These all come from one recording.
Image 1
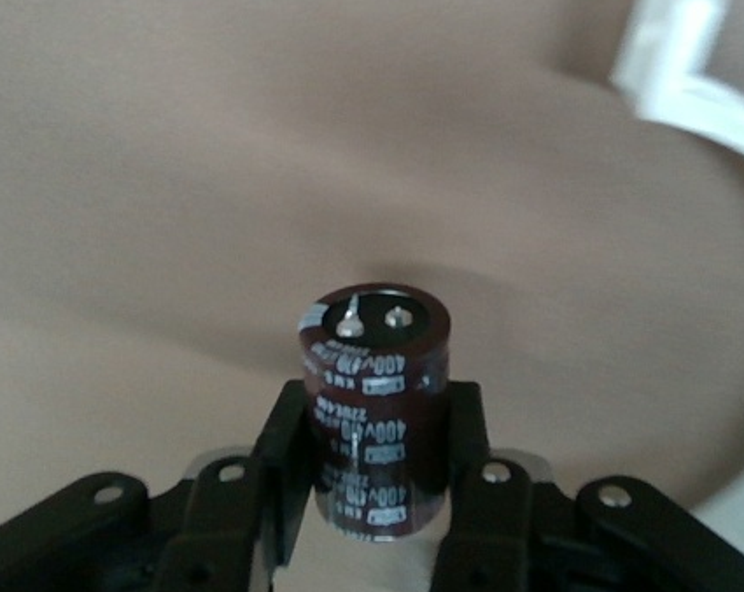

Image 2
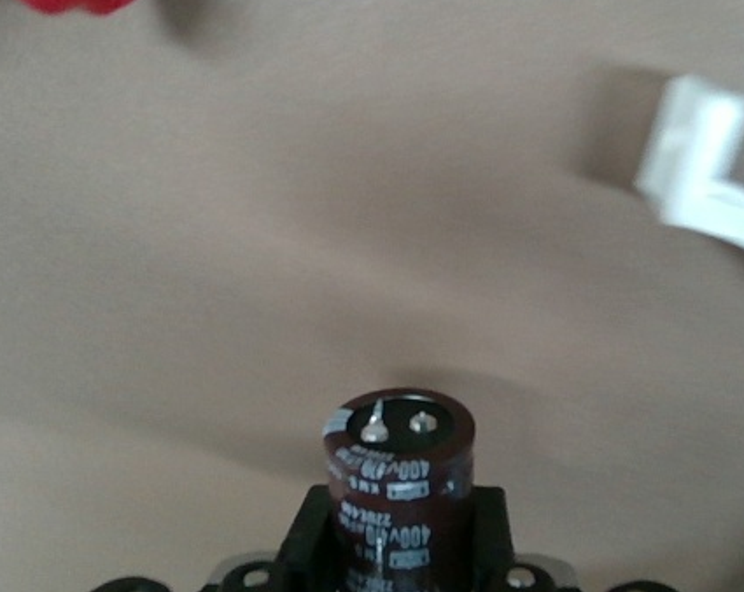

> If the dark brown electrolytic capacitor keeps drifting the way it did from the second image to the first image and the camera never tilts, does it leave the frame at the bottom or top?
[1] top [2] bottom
1
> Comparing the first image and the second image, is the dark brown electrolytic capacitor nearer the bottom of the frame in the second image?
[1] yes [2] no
1
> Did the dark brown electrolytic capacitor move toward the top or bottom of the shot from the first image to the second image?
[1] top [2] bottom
2
